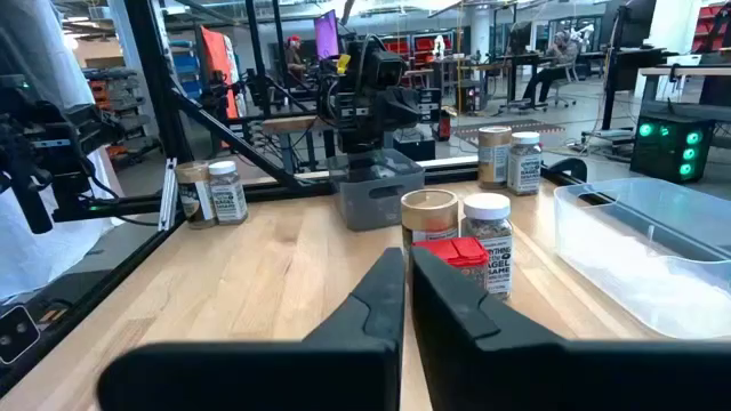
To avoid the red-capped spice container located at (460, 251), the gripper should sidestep left.
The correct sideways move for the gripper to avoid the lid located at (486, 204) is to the left.
